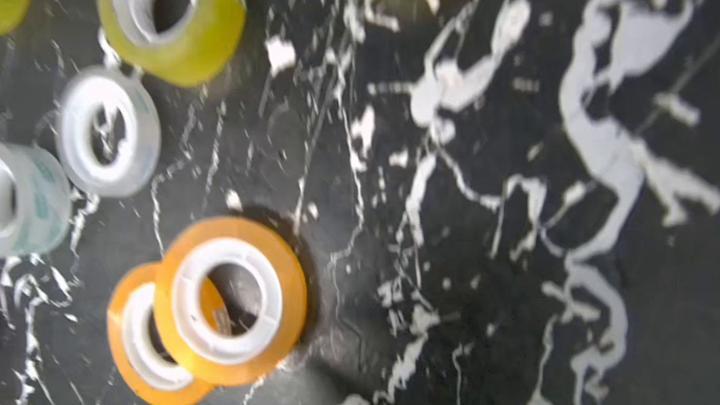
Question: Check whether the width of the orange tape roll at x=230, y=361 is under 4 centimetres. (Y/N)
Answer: N

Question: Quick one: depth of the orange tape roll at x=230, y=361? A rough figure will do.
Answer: 12 centimetres

